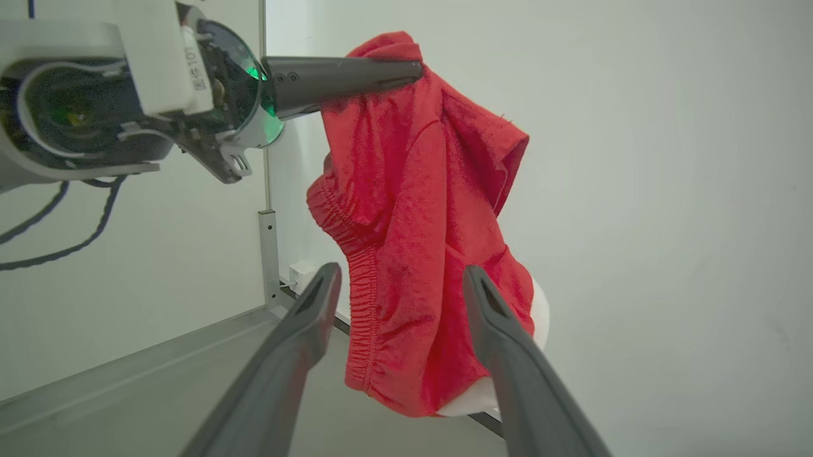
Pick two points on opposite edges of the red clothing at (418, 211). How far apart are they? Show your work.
Actual span: about 18.2 cm
Opposite edges: (415, 83), (425, 415)
Span in the image = sqrt((425 - 415)^2 + (415 - 83)^2) = 332 px
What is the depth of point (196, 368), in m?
0.802
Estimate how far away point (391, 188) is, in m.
0.167
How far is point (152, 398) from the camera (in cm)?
69.6
